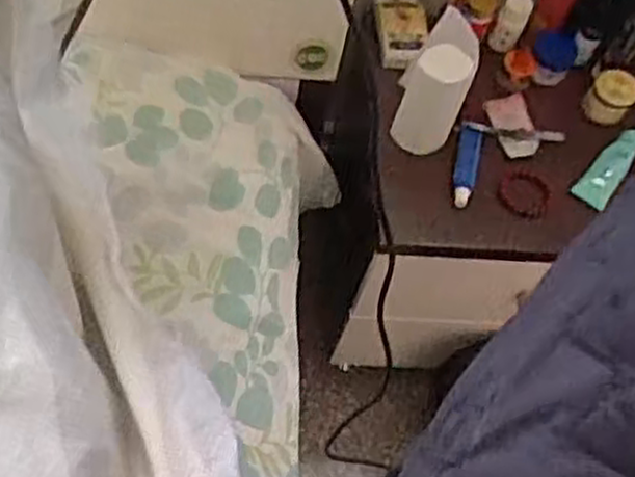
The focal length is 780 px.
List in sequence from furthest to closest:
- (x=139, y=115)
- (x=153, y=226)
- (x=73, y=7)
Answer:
(x=139, y=115) → (x=153, y=226) → (x=73, y=7)

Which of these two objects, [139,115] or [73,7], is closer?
[73,7]

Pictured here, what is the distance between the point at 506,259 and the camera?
106.3 cm

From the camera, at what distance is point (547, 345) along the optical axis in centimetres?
22.6

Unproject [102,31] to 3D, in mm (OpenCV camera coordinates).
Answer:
(-295, -279, 1082)

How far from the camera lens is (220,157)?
937mm

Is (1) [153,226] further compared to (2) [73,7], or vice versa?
(1) [153,226]

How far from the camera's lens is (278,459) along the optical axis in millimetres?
790

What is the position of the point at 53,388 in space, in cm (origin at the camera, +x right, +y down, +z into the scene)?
(-11.6, 6.5, 32.8)

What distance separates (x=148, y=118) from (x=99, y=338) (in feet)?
2.00

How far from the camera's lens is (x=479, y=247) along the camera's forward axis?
1.04 meters

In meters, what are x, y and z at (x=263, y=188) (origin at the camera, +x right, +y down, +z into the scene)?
(-0.067, -0.057, 0.944)

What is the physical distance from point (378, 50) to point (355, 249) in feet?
1.07

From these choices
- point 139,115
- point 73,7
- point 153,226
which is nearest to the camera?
point 73,7

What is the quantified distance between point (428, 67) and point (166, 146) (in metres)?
0.33

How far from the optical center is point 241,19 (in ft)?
3.52

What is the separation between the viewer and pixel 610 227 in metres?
0.23

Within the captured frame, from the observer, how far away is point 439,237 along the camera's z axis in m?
1.03

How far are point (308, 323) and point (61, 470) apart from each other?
1.06 meters

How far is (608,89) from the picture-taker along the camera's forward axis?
116.3 centimetres

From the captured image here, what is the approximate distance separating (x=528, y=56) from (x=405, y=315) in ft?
1.29

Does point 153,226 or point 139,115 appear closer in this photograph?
point 153,226

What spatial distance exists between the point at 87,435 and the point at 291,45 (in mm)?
849
